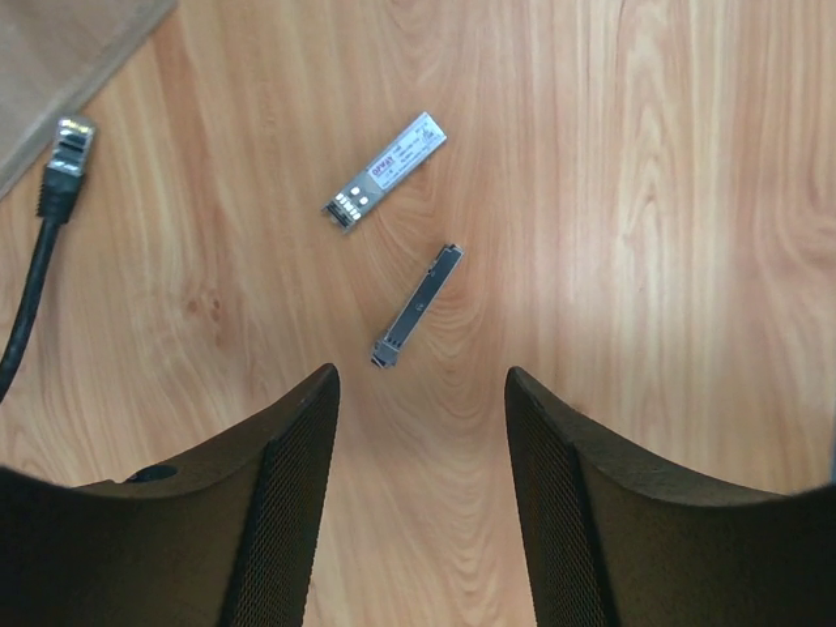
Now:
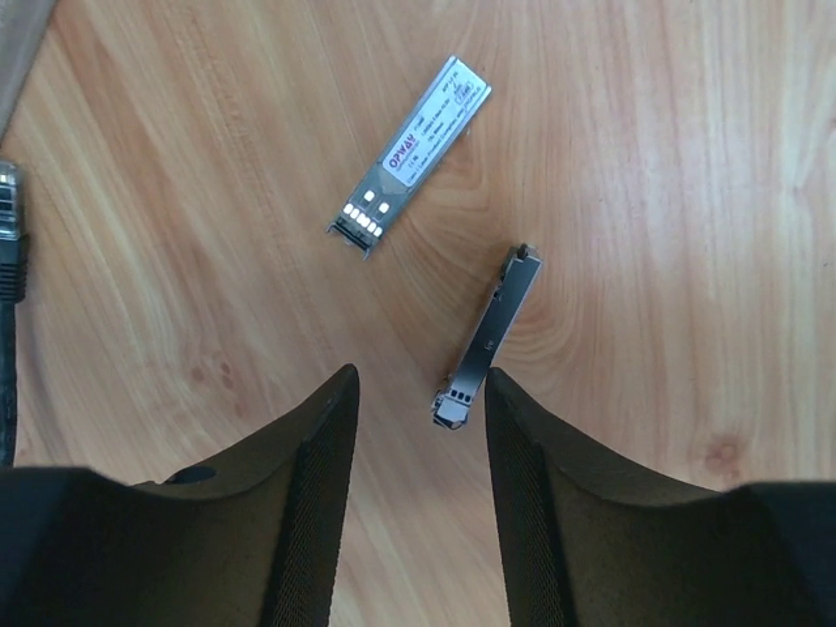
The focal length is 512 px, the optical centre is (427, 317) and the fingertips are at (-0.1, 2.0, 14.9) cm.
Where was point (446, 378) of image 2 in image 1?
[384, 330]
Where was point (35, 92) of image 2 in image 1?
[126, 75]
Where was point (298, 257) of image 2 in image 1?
[293, 227]
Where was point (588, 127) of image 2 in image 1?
[504, 174]
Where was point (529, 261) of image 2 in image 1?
[455, 252]
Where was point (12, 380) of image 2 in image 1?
[40, 287]
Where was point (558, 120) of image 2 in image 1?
[486, 166]
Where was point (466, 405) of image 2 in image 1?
[397, 350]
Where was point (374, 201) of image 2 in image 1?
[357, 195]
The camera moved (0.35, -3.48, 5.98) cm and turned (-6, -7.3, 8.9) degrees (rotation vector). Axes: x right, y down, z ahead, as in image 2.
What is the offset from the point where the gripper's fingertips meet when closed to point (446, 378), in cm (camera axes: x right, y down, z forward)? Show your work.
Match in image 1: (384, 330)
Lens distortion: small
Without the rotation = (384, 330) rotated by (6, 7.3, -8.9) degrees = (447, 278)
Parallax in y = 278 - 378 = -100 px
Pixels from centre = 278 - 317 = -39 px
Depth = (focal length * move down - pixels from centre * move ahead) / parallax = (512 * (-3.48) - (-39) * 5.98) / (-100) = (-1781.76 - (-233.22)) / (-100) = -1548.54 / (-100) = 15.5 cm
Right of the camera = (x - centre x) * depth / focal length = (446 - 427) * 15.5 / 512 = 0.6 cm
Down from the camera = (y - centre y) * depth / focal length = (378 - 317) * 15.5 / 512 = 1.8 cm
Offset = (right, down, depth) - fingertips = (0.6, 1.8, 15.5) - (-0.1, 2.0, 14.9) = (0.7, -0.2, 0.6) cm
Between the fingers? maybe
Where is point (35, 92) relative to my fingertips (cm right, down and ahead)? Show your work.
Match in image 1: (126, 75)
Lens distortion: small
Without the rotation = (126, 75) rotated by (6, 7.3, -8.9) degrees = (159, 71)
Parallax in x = 159 - 35 = 124 px
Pixels from centre = 159 - 427 = -268 px
Depth = (focal length * move right - pixels from centre * move ahead) / parallax = (512 * 0.35 - (-268) * 5.98) / 124 = (179.2 - (-1602.64)) / 124 = 1781.84 / 124 = 14.4 cm
Right of the camera: about -11.2 cm
Down from the camera: about -6.4 cm
Offset = (right, down, depth) - fingertips = (-11.2, -6.4, 14.4) - (-0.1, 2.0, 14.9) = (-11.1, -8.4, -0.5) cm
Between the fingers? no
